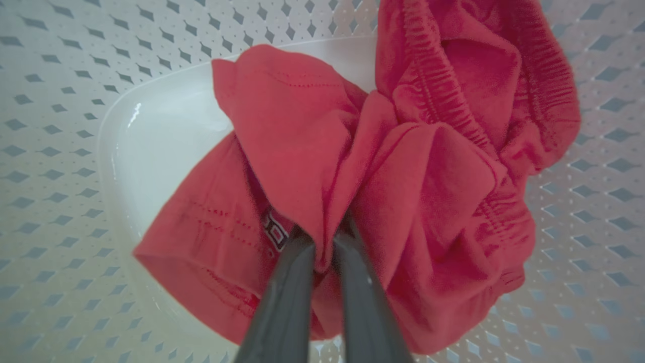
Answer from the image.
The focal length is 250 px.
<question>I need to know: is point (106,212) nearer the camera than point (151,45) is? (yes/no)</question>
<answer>No</answer>
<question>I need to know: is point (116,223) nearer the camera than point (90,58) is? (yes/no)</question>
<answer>No</answer>
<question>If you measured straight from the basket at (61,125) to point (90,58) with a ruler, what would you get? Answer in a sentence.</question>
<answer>The 3D distance between the basket at (61,125) and point (90,58) comes to 50 millimeters.</answer>
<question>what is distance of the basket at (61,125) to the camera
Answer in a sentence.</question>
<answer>Measured from the camera, the basket at (61,125) is 147 millimeters away.</answer>
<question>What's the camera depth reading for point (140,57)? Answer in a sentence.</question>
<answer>The z-distance from the camera to point (140,57) is 148 millimeters.</answer>
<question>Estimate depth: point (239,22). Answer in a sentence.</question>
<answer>The camera sees point (239,22) at a depth of 145 millimeters.</answer>
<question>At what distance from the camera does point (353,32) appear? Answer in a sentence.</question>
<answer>The distance from the camera to point (353,32) is 160 millimeters.</answer>
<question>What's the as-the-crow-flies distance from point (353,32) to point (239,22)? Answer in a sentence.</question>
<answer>In the real scene, point (353,32) and point (239,22) are separated by 73 millimeters, point to point.</answer>
